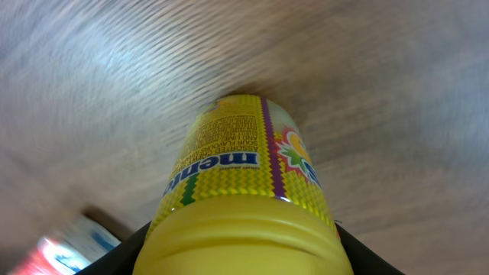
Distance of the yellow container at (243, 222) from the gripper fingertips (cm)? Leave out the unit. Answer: 4.1
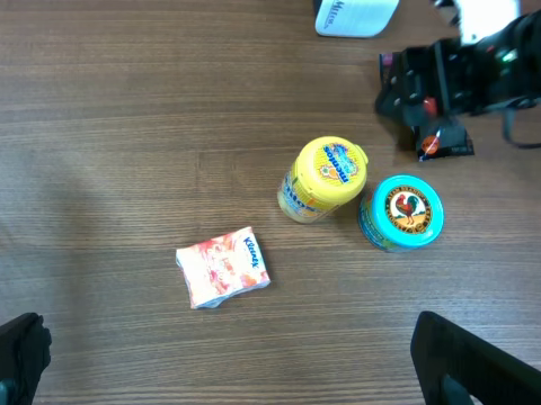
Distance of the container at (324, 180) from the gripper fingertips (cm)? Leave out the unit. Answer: 20.9
